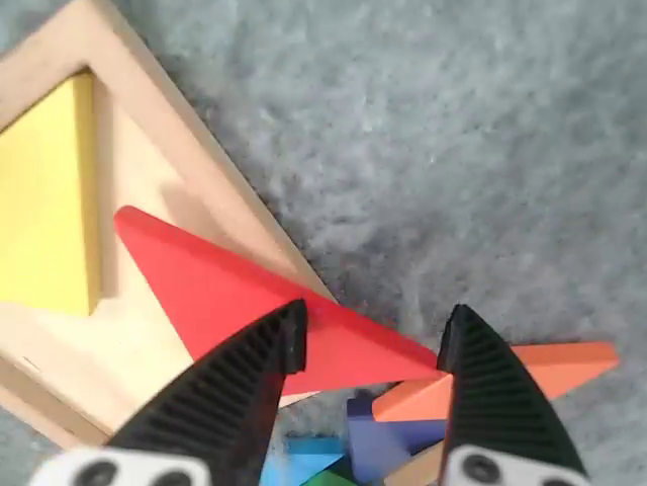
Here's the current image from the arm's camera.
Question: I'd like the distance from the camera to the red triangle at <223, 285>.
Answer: I'd estimate 12.1 cm.

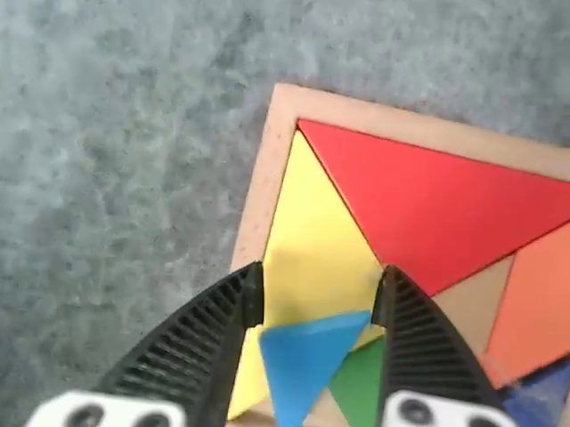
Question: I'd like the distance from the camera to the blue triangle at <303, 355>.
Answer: I'd estimate 12.6 cm.

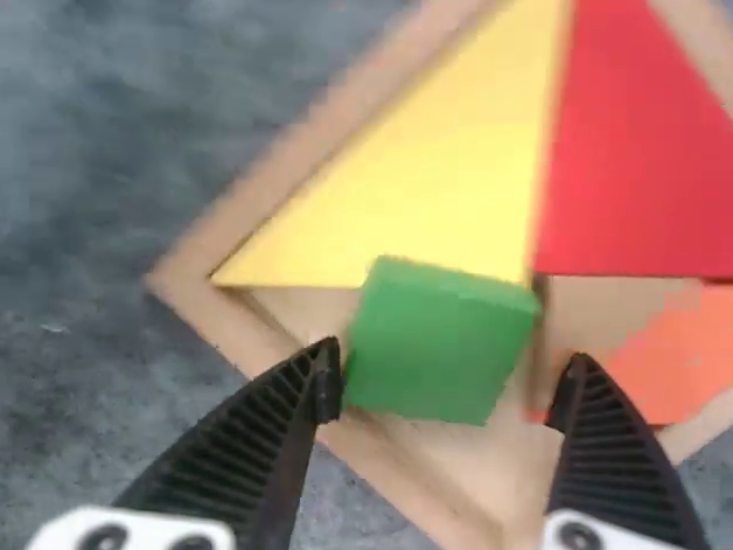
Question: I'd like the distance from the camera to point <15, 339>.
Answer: I'd estimate 12.7 cm.

